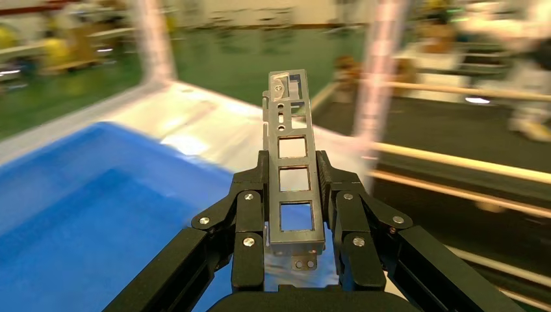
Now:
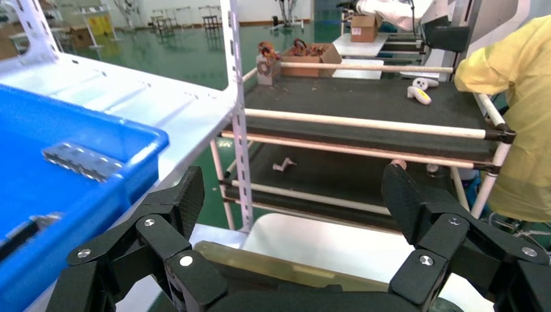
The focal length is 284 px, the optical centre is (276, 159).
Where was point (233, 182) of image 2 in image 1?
hidden
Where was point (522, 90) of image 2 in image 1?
out of view
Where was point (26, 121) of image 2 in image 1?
[174, 178]
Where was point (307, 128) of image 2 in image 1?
[399, 161]
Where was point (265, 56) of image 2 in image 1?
[345, 73]
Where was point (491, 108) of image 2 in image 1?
out of view
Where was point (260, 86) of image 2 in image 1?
[338, 104]
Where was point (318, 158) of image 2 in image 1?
[396, 187]
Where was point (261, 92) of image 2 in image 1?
[339, 112]
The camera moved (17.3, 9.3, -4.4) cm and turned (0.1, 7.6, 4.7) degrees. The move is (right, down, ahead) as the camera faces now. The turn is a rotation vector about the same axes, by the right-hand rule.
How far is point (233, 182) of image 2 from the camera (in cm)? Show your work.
Same point in image 1: hidden, so can't triangulate
Depth by eye ≈ 122.0 cm
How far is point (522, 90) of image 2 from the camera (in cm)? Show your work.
Same point in image 1: out of view, so can't triangulate
Depth by eye ≈ 103.0 cm
